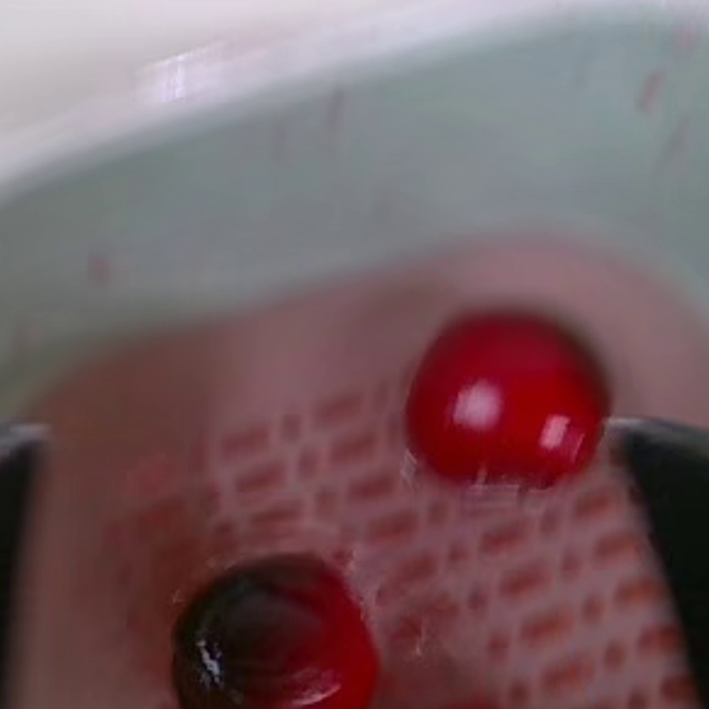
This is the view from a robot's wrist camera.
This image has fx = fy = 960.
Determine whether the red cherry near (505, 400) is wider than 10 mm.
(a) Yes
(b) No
a
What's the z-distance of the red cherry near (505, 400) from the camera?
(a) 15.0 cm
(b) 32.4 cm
a
